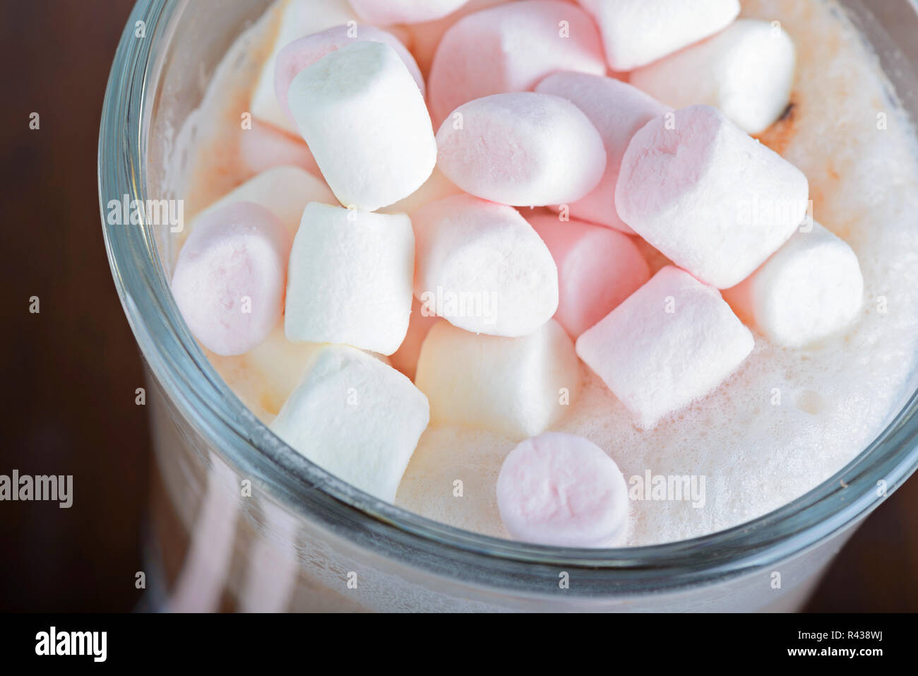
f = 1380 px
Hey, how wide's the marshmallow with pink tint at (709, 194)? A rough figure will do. about 12 millimetres
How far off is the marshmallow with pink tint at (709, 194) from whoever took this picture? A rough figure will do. about 111 millimetres
